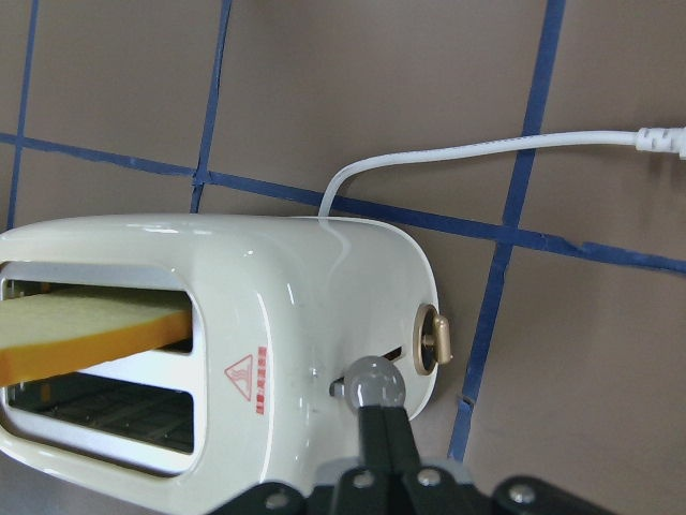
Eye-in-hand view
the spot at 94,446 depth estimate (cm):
23.1
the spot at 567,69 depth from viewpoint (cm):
28.1
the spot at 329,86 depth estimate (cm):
34.8
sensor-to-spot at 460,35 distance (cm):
30.7
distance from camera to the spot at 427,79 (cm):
31.7
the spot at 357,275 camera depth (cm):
22.2
